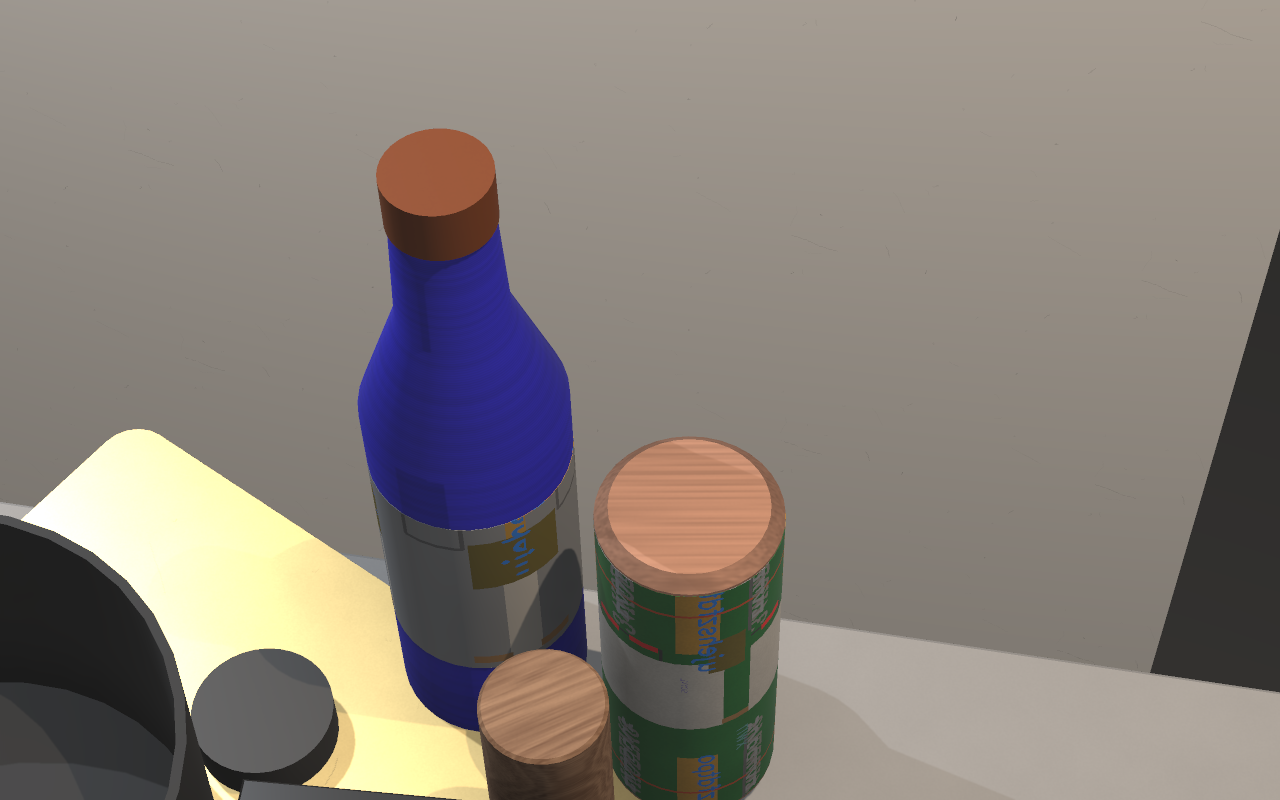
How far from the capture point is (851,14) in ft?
3.313

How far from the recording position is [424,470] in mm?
659

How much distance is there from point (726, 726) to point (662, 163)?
44.8 cm

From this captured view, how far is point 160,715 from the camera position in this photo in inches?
29.27

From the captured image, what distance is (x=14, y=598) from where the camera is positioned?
738 millimetres

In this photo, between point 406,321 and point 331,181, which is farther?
point 331,181

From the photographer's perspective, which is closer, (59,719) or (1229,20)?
(59,719)

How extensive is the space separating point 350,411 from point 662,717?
2.088 ft

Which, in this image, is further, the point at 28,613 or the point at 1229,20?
the point at 1229,20

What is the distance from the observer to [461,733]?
0.769 metres

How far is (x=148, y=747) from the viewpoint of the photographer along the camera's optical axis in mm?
763

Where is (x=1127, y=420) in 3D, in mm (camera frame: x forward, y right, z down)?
(1190, 242, 10)

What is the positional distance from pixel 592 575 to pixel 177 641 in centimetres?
61.6

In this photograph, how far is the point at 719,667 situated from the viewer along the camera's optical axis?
0.678m

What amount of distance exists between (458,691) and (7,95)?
52.8 cm

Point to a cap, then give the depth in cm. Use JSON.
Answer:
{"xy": [265, 719], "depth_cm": 75.6}

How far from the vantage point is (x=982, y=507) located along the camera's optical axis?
4.168ft

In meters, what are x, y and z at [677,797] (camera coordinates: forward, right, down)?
(0.737, 0.012, 0.122)
